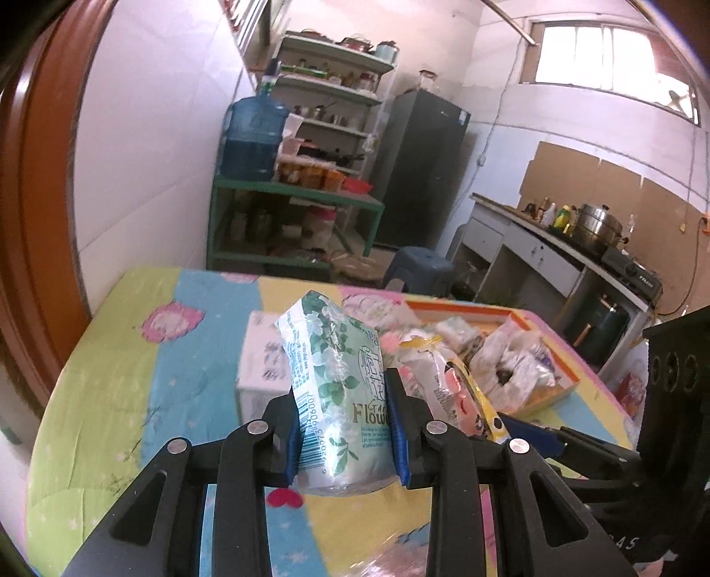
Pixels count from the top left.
(1) Not the pixel distance, the real one: how far is the spot at pixel (506, 351) from the spot at pixel (254, 408)?
A. 48.8 cm
B. 30.3 cm
Solution: B. 30.3 cm
(2) Range to the spot at pixel (394, 248)?
A. 252.6 cm
B. 136.6 cm
Solution: A. 252.6 cm
(3) Using depth, how far is the spot at pixel (443, 242) from the spot at pixel (239, 289)?
A. 245.2 cm
B. 166.6 cm
Solution: A. 245.2 cm
(4) How far from the camera would you say the spot at pixel (322, 360) is?
A. 9.3 cm
B. 6.3 cm
C. 2.9 cm
D. 4.3 cm
Solution: A. 9.3 cm
(5) distance camera the spot at pixel (254, 408)
A. 9.5 cm
B. 5.0 cm
C. 18.2 cm
D. 2.6 cm
Solution: C. 18.2 cm
(6) what is distance of the spot at pixel (506, 351) to the camera
A. 14.8 cm
B. 7.0 cm
C. 31.2 cm
D. 3.3 cm
Solution: C. 31.2 cm
(7) Distance between the spot at pixel (496, 358) and the spot at pixel (394, 248) please
A. 135.4 cm
B. 230.5 cm
Solution: B. 230.5 cm
